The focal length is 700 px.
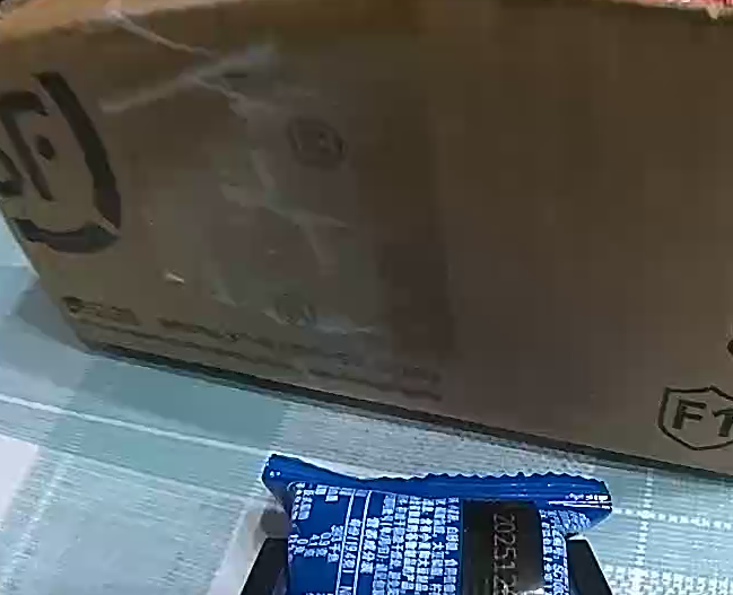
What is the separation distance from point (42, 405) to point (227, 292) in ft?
0.277

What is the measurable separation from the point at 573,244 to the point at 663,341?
0.087 ft

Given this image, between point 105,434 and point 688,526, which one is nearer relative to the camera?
point 688,526

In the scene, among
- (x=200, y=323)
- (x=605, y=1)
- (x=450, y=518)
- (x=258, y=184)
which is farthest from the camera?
(x=200, y=323)

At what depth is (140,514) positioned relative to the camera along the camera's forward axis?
169 millimetres

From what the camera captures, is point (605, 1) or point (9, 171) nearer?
point (605, 1)

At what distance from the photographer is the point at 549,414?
0.496 feet

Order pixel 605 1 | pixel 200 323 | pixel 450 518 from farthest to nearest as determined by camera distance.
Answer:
pixel 200 323 → pixel 450 518 → pixel 605 1

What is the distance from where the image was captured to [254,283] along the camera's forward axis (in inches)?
6.46

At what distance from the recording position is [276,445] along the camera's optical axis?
0.181m

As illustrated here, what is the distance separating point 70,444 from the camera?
190mm

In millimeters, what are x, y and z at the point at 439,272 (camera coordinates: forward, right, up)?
(138, 15, 5)

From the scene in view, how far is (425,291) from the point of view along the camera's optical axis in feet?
0.469

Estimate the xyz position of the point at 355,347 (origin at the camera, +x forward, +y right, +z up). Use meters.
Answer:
(0.164, -0.003, -0.012)

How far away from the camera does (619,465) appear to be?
15.4cm

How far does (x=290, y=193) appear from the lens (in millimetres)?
141

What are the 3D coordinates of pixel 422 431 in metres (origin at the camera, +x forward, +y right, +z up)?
(0.172, 0.014, -0.034)

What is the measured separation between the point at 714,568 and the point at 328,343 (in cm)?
10.4

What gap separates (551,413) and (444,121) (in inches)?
2.83

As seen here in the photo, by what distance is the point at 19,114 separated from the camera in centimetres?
15.3

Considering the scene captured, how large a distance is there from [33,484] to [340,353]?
10.0 centimetres

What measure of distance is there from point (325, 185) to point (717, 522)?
4.47 inches

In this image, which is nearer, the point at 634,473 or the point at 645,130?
the point at 645,130
